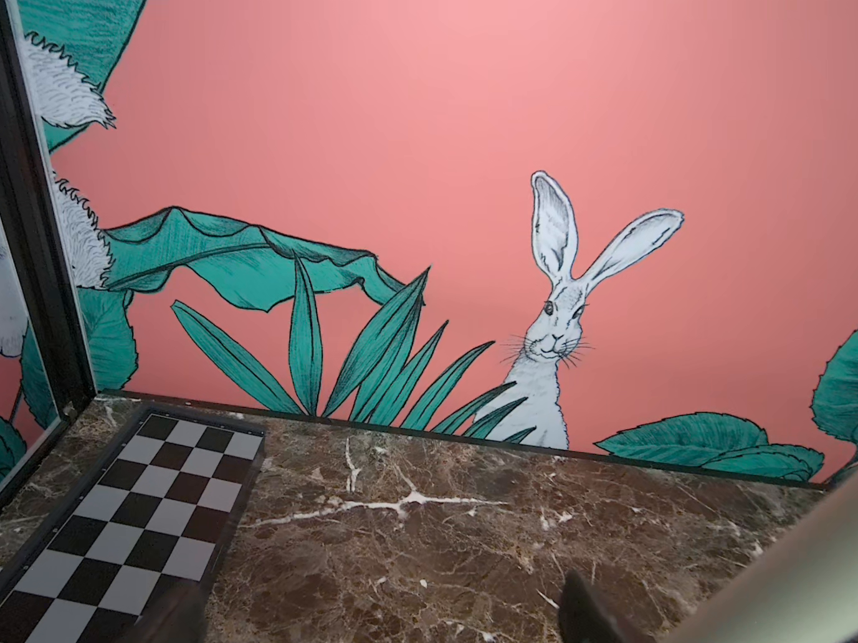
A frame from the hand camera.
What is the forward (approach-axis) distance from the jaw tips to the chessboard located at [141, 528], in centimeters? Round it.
17cm
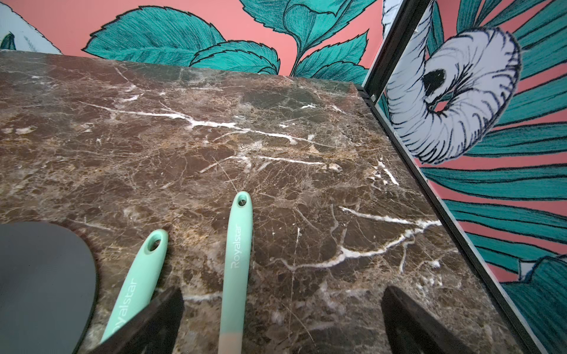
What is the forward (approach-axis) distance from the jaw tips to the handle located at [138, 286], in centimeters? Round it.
3cm
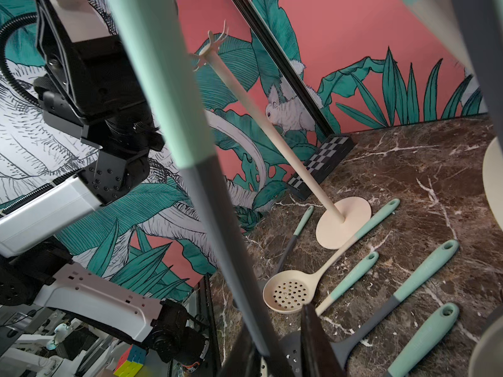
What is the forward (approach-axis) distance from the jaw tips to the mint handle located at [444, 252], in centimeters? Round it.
17cm
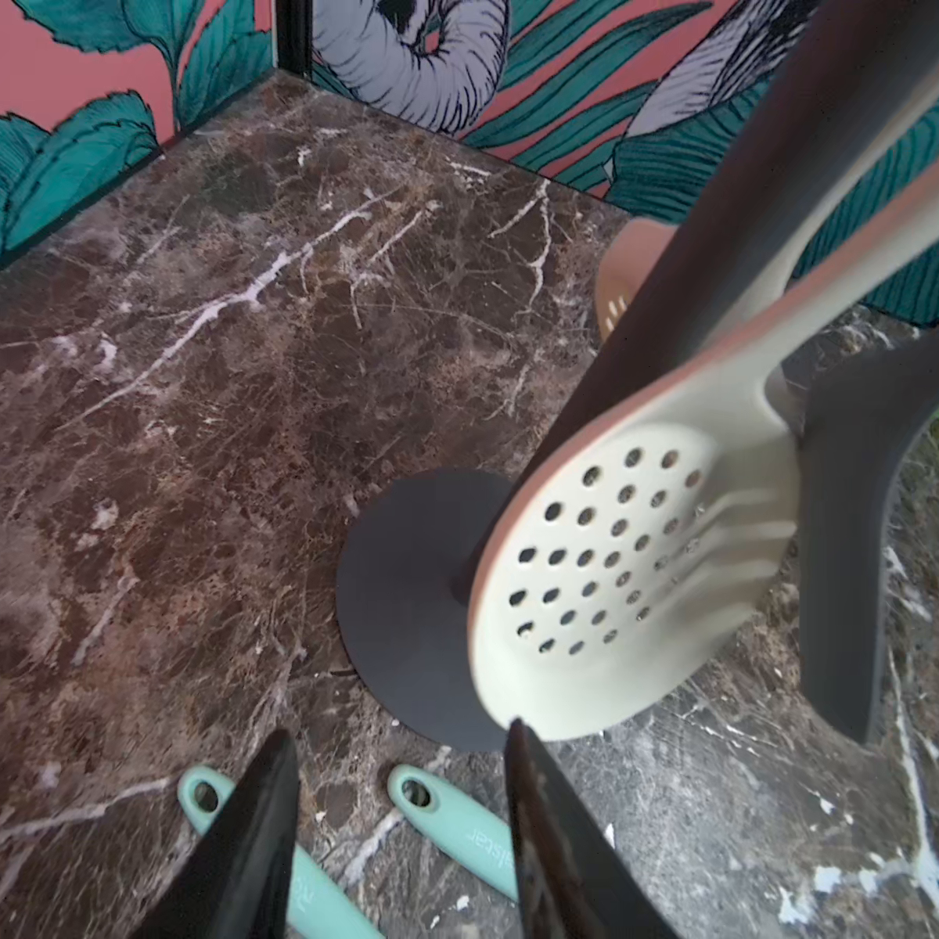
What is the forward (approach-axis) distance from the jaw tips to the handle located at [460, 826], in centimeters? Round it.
7cm
